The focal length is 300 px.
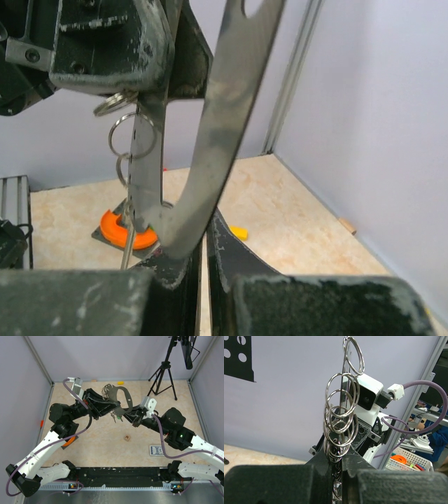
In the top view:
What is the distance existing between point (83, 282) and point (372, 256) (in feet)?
2.676

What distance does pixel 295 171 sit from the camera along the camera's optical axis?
97.2 cm

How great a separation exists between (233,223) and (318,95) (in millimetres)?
430

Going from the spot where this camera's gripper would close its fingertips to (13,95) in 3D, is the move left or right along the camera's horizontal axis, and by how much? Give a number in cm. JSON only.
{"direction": "left", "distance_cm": 15.8}

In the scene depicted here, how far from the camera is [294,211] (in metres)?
0.808

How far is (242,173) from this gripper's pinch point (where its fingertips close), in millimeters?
752

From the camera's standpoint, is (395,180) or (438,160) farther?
(395,180)

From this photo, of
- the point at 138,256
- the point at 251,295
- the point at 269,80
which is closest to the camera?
the point at 251,295

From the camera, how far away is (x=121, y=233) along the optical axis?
23.95 inches

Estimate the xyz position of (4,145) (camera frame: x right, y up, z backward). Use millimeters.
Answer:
(-493, 49, -656)

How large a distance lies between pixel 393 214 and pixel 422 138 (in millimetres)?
184

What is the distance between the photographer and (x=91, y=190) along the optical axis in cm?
73.0

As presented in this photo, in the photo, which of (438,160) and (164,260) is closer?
(164,260)

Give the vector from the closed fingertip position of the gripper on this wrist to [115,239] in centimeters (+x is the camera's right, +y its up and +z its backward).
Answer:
(-21.0, -12.4, -45.4)

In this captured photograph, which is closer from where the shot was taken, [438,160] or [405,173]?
[438,160]

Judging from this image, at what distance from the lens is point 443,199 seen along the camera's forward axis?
2.004 feet

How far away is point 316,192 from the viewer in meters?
0.898

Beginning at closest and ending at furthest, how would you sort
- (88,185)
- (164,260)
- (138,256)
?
1. (164,260)
2. (138,256)
3. (88,185)

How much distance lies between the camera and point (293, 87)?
918 millimetres

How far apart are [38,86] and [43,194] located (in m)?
0.542

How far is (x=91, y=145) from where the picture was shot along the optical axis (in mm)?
746

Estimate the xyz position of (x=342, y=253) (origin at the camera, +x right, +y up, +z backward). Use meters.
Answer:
(0.281, -0.202, -0.722)

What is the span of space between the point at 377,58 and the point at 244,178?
442 mm

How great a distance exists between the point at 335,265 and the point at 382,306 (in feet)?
2.394

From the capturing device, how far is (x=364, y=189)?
765mm

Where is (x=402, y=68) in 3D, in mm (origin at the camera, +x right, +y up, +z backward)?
(378, 211, -647)

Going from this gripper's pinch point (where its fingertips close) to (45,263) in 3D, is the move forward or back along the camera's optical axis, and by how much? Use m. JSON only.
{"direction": "forward", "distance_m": 0.408}
